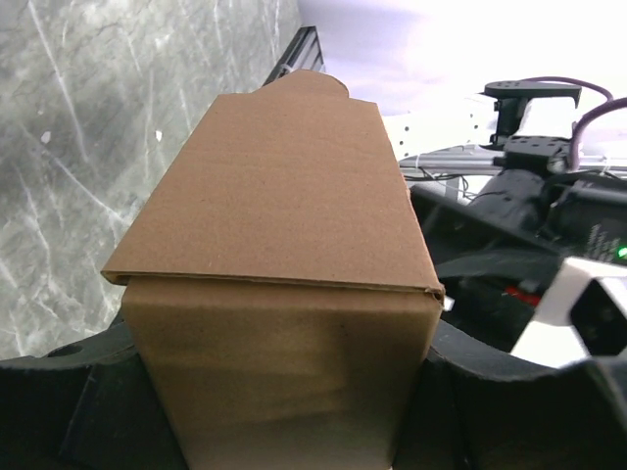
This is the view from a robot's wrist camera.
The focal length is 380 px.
Is pixel 625,307 less than 30 centimetres from the camera? Write 1 for yes and 0 for no.
Answer:
1
How far is pixel 234,360 away from pixel 265,105?
Answer:
approximately 9.3 centimetres
Measure how far pixel 337,205 and pixel 360,222 are from each other.
Answer:
approximately 0.8 centimetres
depth from camera for pixel 294,110
Answer:
approximately 13.1 centimetres
please estimate depth for pixel 265,105
Answer:
approximately 13.3 centimetres
